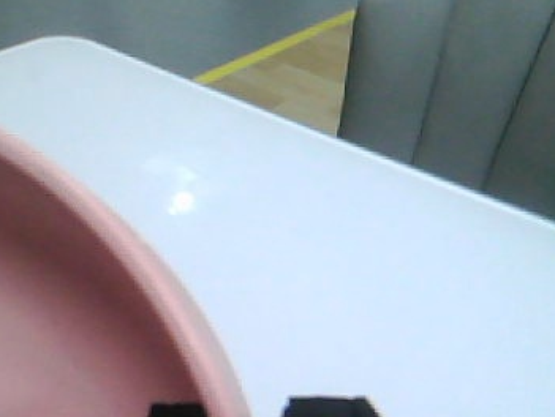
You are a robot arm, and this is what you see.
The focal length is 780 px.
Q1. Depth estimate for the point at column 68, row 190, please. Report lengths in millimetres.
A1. 102 mm

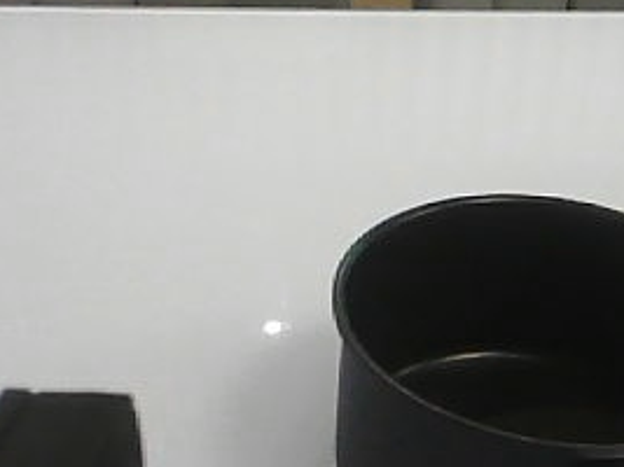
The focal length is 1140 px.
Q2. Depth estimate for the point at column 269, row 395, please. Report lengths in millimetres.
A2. 516 mm

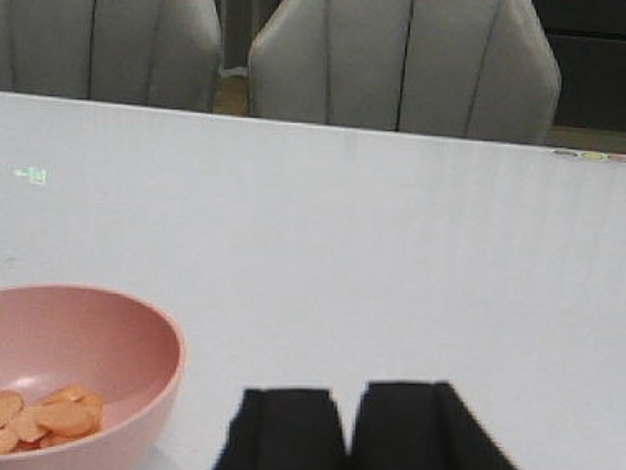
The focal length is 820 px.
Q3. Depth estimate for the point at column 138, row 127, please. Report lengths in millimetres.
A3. 869 mm

